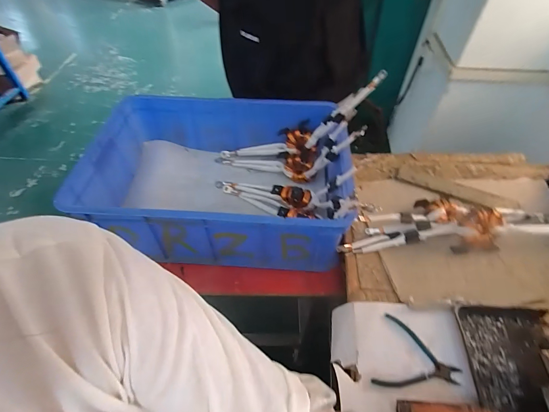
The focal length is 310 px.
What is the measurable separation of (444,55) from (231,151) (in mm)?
1181

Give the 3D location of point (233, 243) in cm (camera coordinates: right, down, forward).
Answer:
(-9.5, 8.7, 71.7)

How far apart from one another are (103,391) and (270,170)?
0.806 meters

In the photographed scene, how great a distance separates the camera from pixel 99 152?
788 mm

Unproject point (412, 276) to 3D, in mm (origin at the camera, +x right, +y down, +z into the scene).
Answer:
(309, 157, 697)

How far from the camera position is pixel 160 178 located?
0.930 metres

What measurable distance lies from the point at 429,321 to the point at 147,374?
0.562m

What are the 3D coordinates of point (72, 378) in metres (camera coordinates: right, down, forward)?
(-0.106, 0.091, 0.164)

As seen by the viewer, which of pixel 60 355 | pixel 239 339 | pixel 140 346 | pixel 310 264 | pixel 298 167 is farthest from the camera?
pixel 298 167

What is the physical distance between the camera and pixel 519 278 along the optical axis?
68.0 cm

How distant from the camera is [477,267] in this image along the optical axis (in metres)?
0.710

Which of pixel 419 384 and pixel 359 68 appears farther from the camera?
pixel 359 68

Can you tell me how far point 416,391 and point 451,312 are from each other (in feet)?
0.558

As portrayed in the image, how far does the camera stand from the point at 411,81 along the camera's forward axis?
5.409 feet

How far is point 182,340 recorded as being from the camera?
7.91 inches

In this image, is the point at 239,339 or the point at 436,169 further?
the point at 436,169

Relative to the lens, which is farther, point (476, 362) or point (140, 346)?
point (476, 362)

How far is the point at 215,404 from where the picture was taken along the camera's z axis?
20.6 cm

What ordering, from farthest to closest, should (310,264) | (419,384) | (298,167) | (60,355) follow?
(298,167), (310,264), (419,384), (60,355)

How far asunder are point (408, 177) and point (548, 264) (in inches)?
14.31

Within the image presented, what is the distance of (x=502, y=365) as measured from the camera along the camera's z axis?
552 mm

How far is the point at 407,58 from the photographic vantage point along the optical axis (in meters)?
1.781

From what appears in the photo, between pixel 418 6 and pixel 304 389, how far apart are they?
6.643 ft
